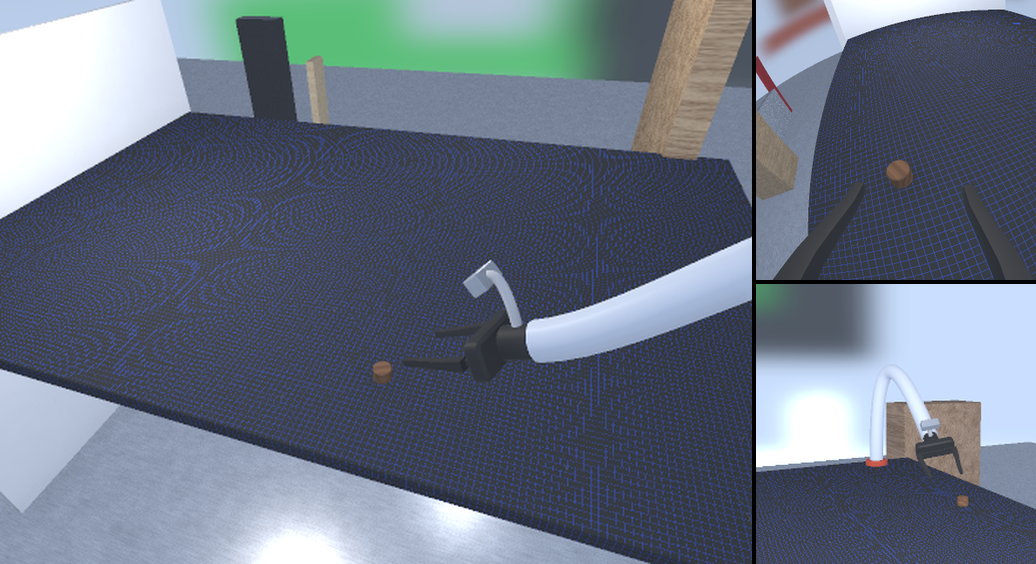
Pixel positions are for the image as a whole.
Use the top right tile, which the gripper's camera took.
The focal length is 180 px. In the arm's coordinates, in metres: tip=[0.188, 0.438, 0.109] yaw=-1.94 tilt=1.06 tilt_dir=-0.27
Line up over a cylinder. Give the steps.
Cylinder: at (899, 173)
Going straight down, the gripper lands at: (925, 215)
Offset right in the image: about -0.029 m
Offset up in the image: about 0.045 m
Image right, in the arm's axes = (cos(yaw), sin(yaw)) = (cos(-1.94), sin(-1.94)) = (-0.361, -0.933)
Image up, in the arm's axes = (-sin(yaw), cos(yaw)) = (0.933, -0.361)
Move = offset right * image right + offset up * image up = -0.029 * (-0.361, -0.933) + 0.045 * (0.933, -0.361) = (0.052, 0.011) m
Goal = tip + move = (0.188, 0.438) + (0.052, 0.011) = (0.240, 0.449) m
Length of the move = sqrt(0.052^2 + 0.011^2) = 0.053 m
Lined up to begin with (within 0.02 m)? 0.053 >= 0.02, so no
